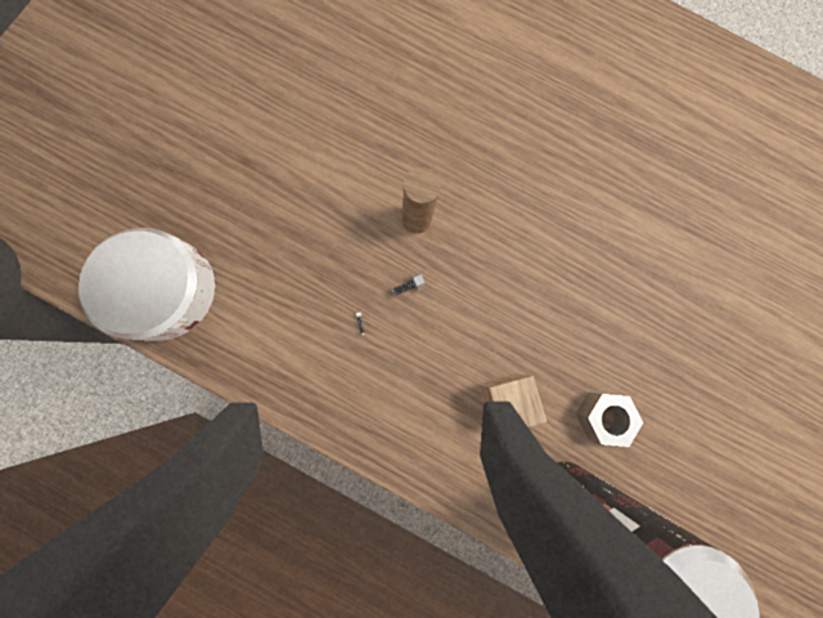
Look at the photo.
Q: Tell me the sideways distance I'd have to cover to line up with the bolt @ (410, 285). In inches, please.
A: right 0.6 inches
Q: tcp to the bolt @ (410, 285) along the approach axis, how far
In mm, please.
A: 191 millimeters
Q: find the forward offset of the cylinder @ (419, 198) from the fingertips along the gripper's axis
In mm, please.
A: 162 millimeters
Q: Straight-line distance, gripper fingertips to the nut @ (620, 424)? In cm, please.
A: 26.2 centimeters
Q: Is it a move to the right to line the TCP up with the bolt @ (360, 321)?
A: no
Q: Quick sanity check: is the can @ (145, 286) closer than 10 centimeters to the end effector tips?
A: no
